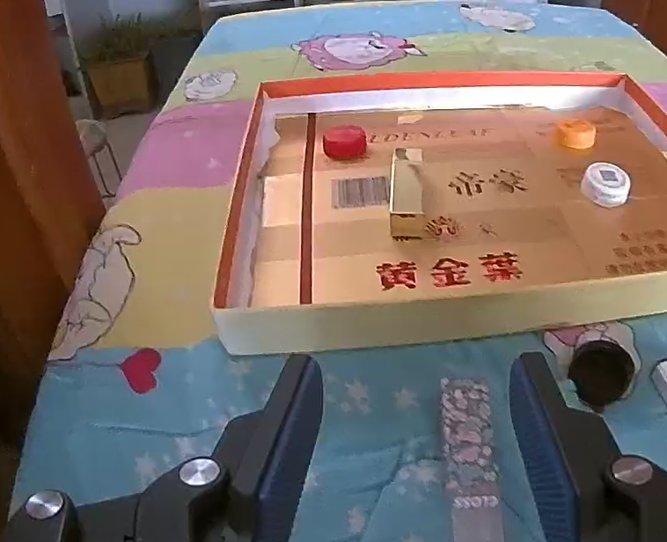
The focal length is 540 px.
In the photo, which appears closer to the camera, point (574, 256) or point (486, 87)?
point (574, 256)

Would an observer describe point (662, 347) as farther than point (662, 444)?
Yes

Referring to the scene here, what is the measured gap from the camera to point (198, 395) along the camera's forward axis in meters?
0.236

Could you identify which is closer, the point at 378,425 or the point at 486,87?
the point at 378,425

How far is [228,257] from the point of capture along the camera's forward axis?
26.4 cm

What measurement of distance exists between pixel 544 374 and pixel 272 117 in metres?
0.341

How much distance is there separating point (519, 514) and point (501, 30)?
524 millimetres

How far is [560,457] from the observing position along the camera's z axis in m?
0.080

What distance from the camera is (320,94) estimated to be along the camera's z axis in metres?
0.396

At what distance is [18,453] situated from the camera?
0.224 m

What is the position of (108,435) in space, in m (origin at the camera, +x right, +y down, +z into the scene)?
(-0.103, 0.074, 0.221)

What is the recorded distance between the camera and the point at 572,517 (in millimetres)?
70

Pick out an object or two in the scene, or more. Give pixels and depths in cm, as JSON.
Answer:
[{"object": "gold box", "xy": [406, 205], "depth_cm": 28.9}, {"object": "tray", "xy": [496, 311], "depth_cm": 23.4}]

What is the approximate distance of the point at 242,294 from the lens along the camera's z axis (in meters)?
0.275

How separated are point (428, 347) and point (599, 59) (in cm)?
41.7

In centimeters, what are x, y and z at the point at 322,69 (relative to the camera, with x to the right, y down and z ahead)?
(-1.4, -18.7, 48.1)

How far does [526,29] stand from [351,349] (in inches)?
18.88

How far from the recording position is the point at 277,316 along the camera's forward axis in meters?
0.230
